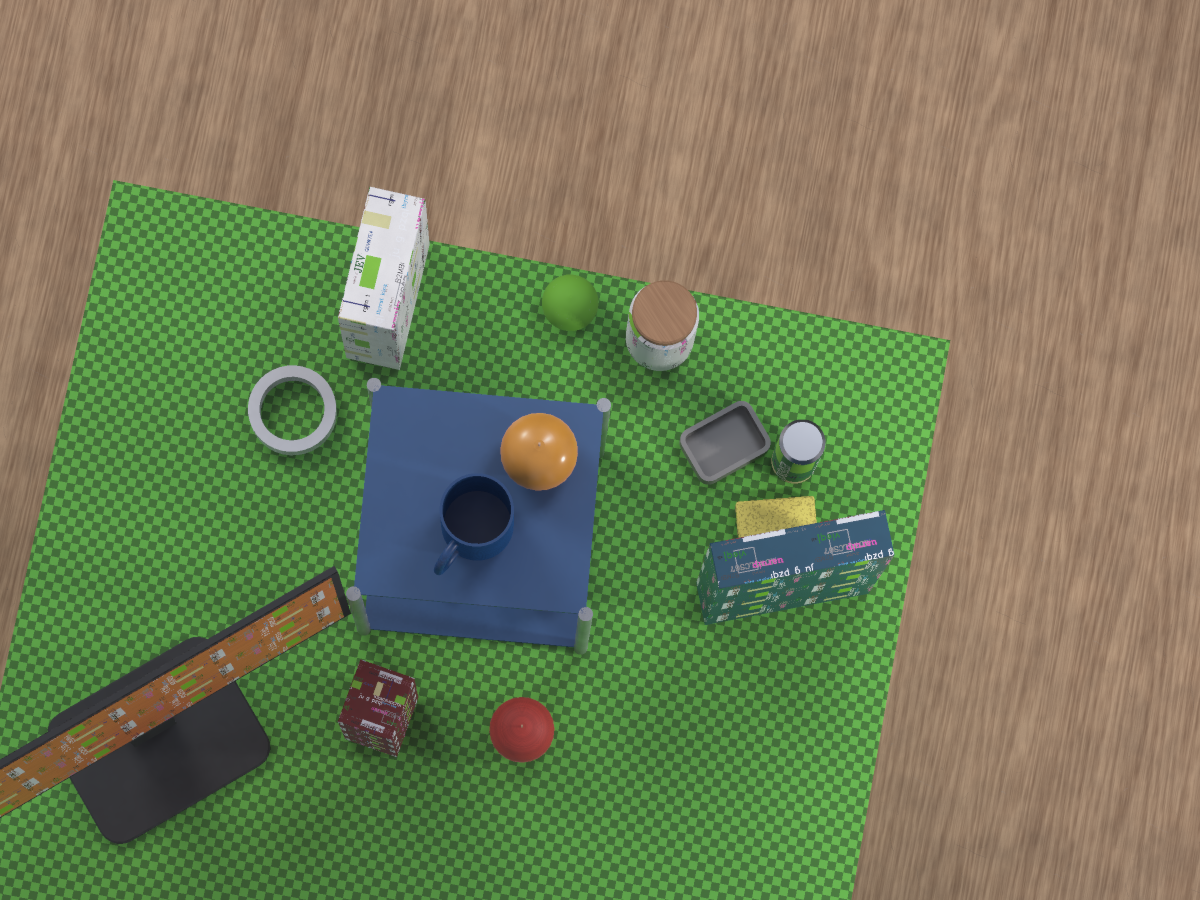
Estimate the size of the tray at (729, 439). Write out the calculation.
Real size ≈ 9.6 cm
Edge pixels: (689, 462), (760, 423)
Apparent size = √((760 − 689)² + (462 − 423)²) = 81 px
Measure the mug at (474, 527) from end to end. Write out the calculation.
Real size ≈ 9.3 cm
Edge pixels: (472, 559), (480, 473)
Apparent size = √((480 − 472)² + (559 − 473)²) = 86 px
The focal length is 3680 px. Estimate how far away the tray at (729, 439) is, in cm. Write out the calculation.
Distance = focal length × real size ÷ apparent size = 3680 × 9.6 ÷ 81 = 436.1 cm
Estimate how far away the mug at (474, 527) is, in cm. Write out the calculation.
Distance = focal length × real size ÷ apparent size = 3680 × 9.3 ÷ 86 = 398.0 cm
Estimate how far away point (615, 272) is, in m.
5.132
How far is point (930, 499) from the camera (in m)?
5.085
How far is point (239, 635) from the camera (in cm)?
385.5
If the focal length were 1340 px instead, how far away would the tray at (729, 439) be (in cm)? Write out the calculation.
Distance = focal length × real size ÷ apparent size = 1340 × 9.6 ÷ 81 = 158.8 cm
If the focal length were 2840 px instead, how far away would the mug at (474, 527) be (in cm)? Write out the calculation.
Distance = focal length × real size ÷ apparent size = 2840 × 9.3 ÷ 86 = 307.1 cm
